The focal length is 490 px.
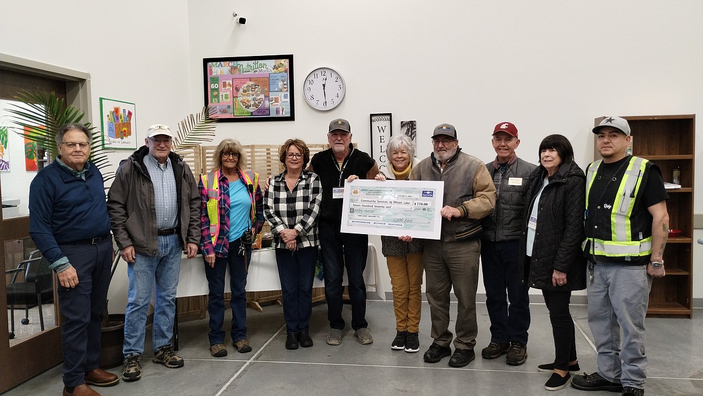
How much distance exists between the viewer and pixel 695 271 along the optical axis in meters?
4.95

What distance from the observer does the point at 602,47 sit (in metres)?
4.98

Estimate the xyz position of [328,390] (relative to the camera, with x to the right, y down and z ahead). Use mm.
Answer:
(-148, 1260, 3207)

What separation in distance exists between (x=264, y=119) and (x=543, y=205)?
341 cm

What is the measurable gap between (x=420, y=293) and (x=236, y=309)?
1460 millimetres

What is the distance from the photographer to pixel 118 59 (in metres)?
4.40

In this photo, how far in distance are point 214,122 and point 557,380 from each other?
4225mm

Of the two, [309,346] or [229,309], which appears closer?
[309,346]

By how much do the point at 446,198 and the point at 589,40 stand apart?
2.82 meters

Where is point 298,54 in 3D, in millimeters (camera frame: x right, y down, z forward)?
(-591, -1592, 5430)

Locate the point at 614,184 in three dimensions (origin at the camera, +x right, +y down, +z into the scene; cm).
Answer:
(152, -8, 282)

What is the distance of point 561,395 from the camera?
3084mm

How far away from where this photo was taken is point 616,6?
493cm

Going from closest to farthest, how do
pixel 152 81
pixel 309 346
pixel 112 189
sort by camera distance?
1. pixel 112 189
2. pixel 309 346
3. pixel 152 81

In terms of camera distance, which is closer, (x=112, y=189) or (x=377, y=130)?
(x=112, y=189)

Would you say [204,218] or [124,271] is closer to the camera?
[204,218]

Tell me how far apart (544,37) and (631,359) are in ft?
11.3

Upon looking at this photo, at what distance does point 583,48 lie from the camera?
5.02 metres

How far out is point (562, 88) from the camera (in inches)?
200

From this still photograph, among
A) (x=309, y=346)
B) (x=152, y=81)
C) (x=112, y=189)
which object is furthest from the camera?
(x=152, y=81)

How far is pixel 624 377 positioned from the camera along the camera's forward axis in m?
2.93

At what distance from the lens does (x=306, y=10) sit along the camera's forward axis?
5.40 m

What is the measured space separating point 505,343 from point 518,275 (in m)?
0.61
